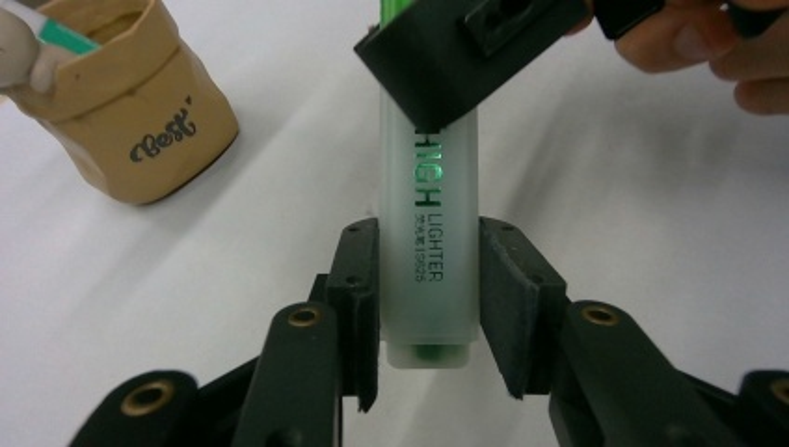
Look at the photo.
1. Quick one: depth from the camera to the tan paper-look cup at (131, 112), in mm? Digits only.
175
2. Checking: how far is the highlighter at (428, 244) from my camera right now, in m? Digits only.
0.08
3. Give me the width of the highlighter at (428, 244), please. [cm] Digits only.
2
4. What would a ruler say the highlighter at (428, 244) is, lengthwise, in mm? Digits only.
48
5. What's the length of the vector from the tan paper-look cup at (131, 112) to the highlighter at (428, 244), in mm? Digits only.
163
